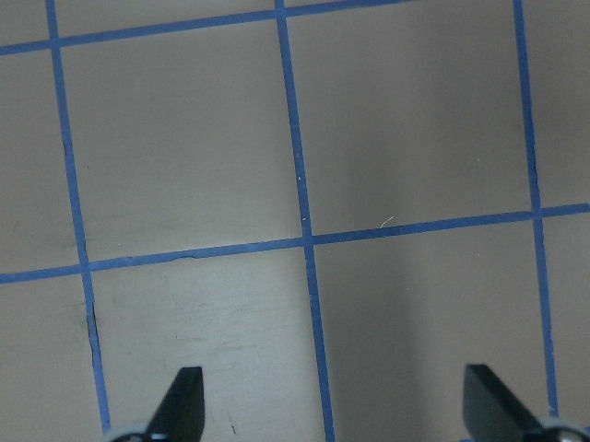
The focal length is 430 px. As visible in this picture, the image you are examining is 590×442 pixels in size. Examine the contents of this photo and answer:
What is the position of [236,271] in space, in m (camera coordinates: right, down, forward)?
(-0.067, 0.054, 0.456)

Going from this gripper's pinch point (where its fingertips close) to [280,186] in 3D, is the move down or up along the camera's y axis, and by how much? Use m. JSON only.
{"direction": "up", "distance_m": 0.094}

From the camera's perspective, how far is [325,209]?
45.2cm

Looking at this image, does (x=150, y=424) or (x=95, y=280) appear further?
(x=95, y=280)

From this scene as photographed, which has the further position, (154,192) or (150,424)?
(154,192)

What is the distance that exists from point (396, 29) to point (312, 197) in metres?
0.195

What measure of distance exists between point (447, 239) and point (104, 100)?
0.391 metres

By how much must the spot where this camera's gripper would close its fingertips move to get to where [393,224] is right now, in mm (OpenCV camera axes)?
(88, -54, 290)

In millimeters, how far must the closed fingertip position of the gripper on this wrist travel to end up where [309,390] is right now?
325

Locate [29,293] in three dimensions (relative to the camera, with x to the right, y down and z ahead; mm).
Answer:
(-293, 79, 461)

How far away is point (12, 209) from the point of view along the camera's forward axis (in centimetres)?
45.8

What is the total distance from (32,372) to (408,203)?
1.468ft

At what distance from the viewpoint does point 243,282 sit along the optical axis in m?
0.456

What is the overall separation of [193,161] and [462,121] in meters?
0.286

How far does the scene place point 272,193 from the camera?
17.80 inches

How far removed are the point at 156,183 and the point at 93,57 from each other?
0.487 ft

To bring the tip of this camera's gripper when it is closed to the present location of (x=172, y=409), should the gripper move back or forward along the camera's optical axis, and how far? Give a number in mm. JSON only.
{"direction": "back", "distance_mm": 43}

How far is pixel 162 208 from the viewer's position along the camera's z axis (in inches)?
17.91

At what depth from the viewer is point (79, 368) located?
1.521ft

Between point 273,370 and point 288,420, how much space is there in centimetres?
5.7

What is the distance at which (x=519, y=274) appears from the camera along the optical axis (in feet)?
1.474

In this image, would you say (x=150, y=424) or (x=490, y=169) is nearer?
(x=150, y=424)

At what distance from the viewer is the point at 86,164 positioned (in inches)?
17.90

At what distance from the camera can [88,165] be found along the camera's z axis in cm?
45.5

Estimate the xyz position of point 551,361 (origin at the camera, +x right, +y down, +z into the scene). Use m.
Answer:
(0.269, 0.150, 0.452)
